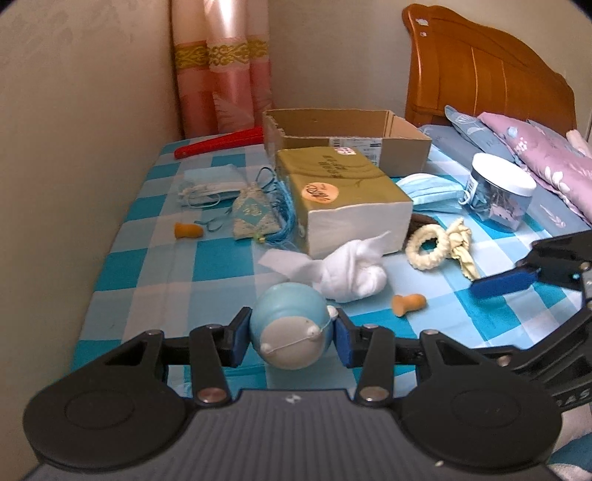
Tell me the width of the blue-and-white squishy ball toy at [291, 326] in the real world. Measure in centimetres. 4 cm.
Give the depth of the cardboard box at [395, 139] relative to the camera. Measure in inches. 13 in.
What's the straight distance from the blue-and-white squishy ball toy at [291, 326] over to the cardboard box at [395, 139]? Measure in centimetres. 32 cm.
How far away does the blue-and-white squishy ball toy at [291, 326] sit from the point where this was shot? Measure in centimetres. 12 cm.
